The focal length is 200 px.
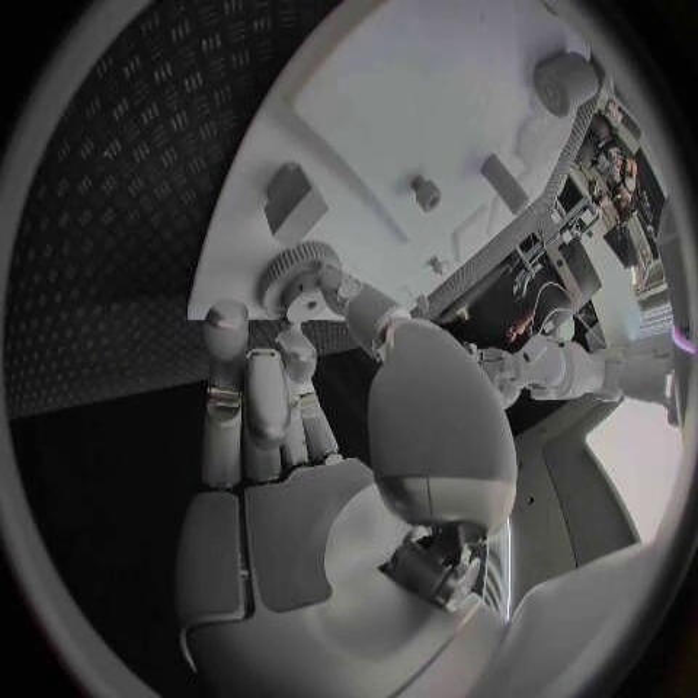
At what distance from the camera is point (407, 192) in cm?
9.6

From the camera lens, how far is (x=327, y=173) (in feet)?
0.264

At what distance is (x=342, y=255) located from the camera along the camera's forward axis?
0.462ft

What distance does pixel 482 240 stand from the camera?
0.261 meters

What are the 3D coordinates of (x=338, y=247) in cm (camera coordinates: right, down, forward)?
(-0.4, -5.7, 13.2)

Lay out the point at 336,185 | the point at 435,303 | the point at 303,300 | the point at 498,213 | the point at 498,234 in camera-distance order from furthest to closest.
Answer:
the point at 435,303, the point at 498,234, the point at 498,213, the point at 303,300, the point at 336,185

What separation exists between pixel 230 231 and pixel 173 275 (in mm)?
39

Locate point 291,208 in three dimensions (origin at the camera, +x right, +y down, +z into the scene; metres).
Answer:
(-0.018, -0.039, 0.061)

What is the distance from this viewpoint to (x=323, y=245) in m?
0.120

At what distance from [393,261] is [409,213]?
7.6 cm

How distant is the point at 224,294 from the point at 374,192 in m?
0.100

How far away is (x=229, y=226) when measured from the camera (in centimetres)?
7.6

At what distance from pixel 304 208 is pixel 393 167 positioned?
0.165 feet

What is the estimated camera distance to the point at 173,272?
0.253 ft

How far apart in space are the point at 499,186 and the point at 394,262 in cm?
11.4

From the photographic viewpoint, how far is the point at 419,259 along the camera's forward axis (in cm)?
21.3

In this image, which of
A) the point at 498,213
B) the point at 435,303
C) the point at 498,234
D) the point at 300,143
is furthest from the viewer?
the point at 435,303

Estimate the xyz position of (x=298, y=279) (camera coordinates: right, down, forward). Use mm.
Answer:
(-29, -35, 120)

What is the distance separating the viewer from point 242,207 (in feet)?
0.238

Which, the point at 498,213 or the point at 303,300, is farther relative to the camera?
the point at 498,213

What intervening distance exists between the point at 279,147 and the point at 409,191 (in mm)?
72

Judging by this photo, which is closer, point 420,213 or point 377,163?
point 377,163

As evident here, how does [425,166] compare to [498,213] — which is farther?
[498,213]
